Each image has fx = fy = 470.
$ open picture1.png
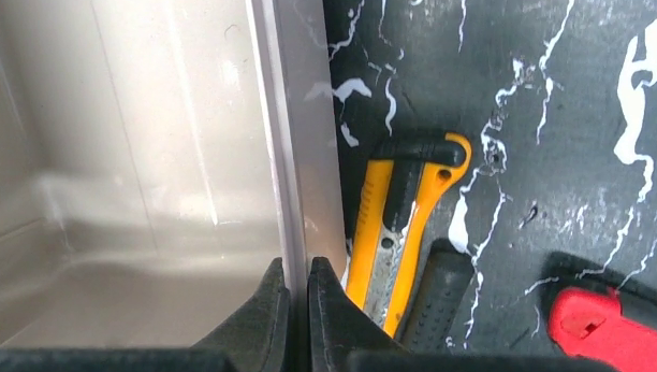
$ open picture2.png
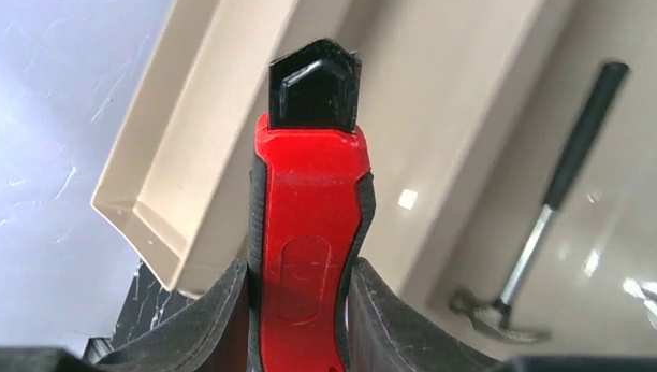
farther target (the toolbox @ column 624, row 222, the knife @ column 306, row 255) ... toolbox
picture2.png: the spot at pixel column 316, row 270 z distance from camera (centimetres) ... 12.4
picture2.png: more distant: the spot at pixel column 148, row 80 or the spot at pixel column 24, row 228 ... spot at pixel column 24, row 228
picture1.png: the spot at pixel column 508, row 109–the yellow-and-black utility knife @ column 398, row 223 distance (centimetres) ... 6.5
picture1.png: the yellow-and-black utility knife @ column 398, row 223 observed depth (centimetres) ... 21.0
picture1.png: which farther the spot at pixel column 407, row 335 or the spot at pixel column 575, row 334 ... spot at pixel column 407, row 335
